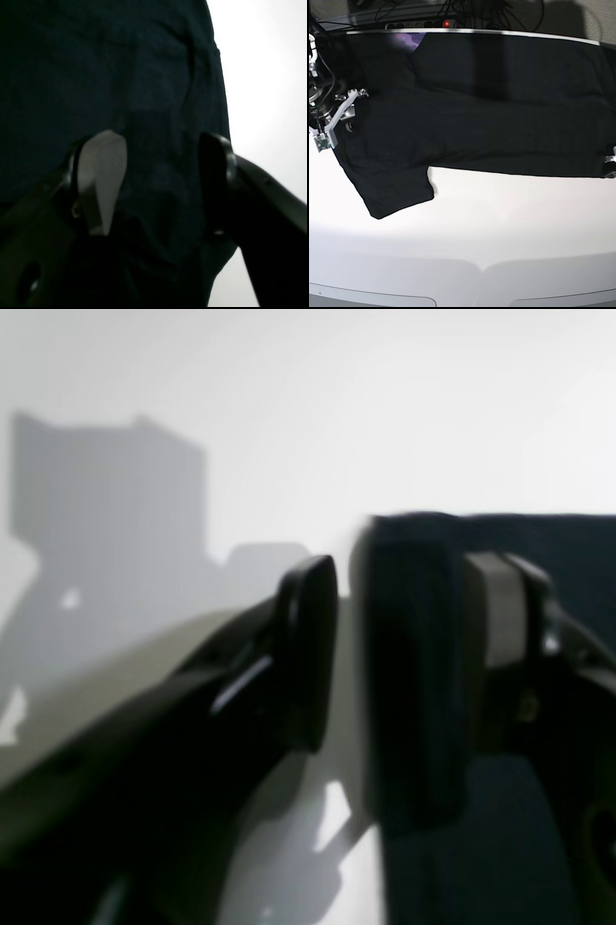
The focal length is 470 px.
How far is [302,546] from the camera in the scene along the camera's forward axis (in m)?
0.15

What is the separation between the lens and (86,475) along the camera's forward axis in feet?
0.50

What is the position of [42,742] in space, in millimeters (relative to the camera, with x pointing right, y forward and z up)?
(-71, 146, -35)

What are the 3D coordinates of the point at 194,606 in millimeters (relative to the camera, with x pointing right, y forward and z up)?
(-32, 149, 3)

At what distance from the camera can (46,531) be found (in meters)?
0.15

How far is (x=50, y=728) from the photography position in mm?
146

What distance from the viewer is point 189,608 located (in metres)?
0.15

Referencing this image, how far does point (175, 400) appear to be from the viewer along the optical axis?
15.4cm

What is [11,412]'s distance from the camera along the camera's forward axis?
0.505 ft

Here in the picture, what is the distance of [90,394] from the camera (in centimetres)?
15.5

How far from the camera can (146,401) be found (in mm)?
154

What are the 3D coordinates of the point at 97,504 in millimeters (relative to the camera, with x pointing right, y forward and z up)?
(-59, 152, 33)
